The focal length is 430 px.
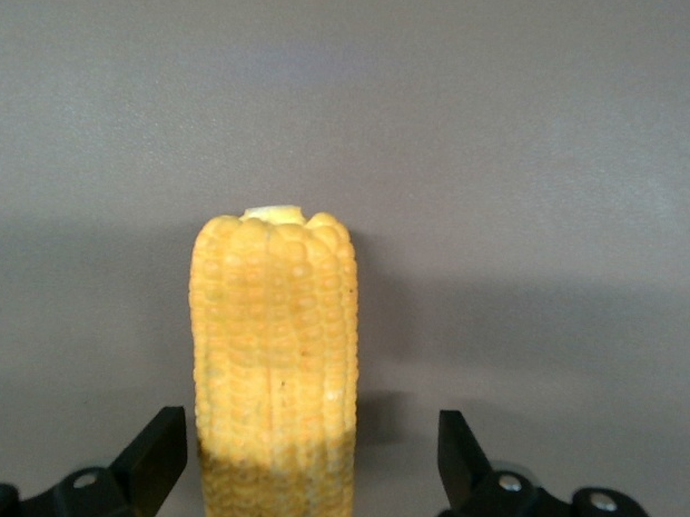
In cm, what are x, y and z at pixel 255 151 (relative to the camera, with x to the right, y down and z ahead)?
(-3.2, -3.8, 15.3)

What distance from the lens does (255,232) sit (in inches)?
4.63

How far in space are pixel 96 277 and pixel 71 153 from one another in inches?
1.76

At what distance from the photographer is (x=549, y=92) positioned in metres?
0.152

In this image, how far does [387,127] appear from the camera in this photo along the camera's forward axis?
0.153 m

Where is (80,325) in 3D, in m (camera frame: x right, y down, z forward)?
(-0.098, 0.025, 0.158)

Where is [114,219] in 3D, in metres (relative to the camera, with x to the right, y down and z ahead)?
(-0.083, -0.014, 0.155)

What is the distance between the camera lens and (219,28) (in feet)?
0.488

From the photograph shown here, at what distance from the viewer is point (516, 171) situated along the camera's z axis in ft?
0.508

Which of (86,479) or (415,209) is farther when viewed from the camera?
(415,209)

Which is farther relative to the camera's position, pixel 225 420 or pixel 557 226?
pixel 557 226

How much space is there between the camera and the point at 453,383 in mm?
162

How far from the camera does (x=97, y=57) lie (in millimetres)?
149

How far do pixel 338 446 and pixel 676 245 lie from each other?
0.465 ft

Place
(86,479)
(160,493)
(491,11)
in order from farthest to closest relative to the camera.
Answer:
(491,11)
(160,493)
(86,479)

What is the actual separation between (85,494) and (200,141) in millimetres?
111

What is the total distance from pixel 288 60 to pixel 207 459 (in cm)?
13.2

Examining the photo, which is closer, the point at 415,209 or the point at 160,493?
the point at 160,493

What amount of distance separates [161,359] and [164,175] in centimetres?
6.8

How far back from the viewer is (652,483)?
0.546 ft

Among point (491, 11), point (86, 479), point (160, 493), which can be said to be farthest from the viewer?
point (491, 11)

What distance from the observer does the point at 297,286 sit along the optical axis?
11.6 cm

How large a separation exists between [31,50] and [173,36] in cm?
4.9
